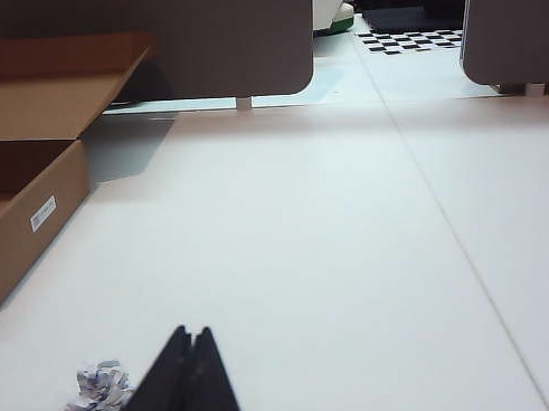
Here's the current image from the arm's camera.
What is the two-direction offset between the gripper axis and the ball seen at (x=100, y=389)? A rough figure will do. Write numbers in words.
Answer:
Eight centimetres left / nineteen centimetres down
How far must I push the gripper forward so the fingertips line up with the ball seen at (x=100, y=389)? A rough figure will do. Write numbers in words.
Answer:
Eleven centimetres
